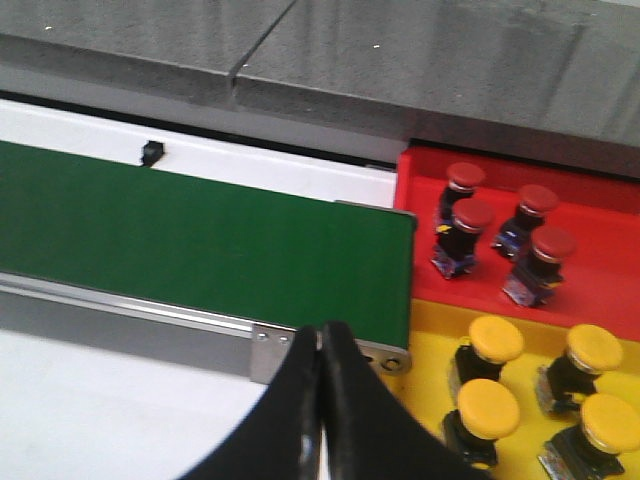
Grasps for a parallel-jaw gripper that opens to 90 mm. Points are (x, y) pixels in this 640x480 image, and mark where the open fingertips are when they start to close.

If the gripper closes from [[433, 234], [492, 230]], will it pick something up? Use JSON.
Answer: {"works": true}

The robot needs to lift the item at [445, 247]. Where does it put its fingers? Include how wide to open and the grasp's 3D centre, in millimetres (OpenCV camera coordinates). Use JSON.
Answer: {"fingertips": [[435, 223], [496, 244]], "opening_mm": 58, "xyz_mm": [142, 5, 469]}

